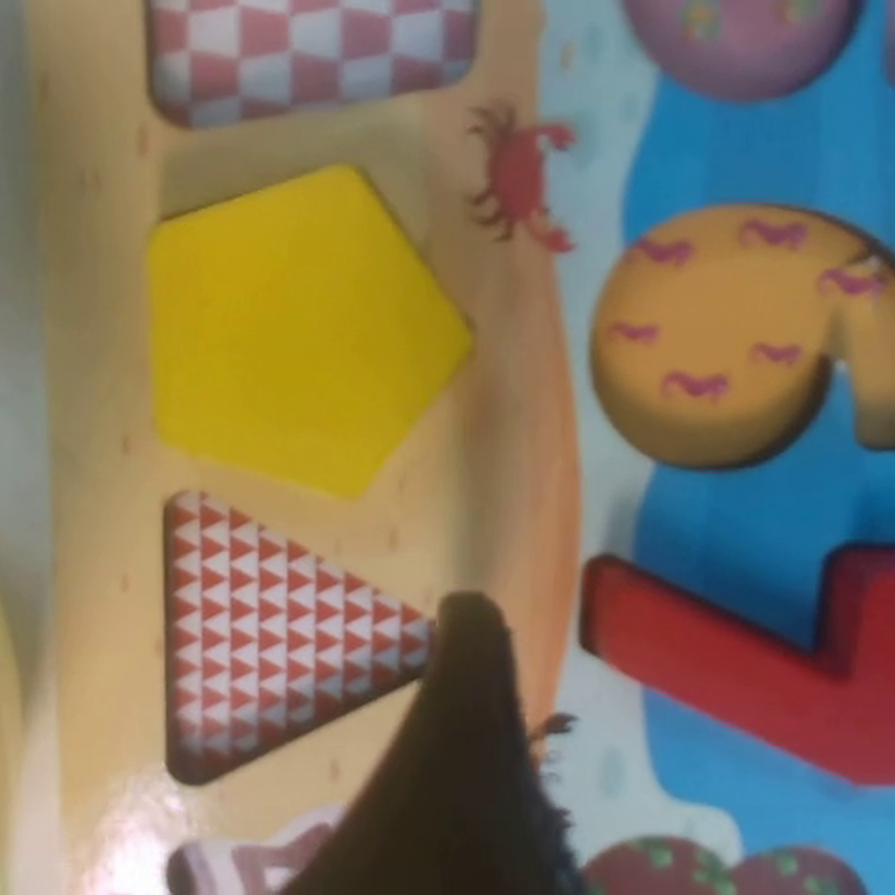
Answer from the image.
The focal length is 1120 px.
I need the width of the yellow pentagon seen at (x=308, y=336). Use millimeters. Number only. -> 33
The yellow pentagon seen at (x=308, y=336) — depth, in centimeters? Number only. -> 12.1
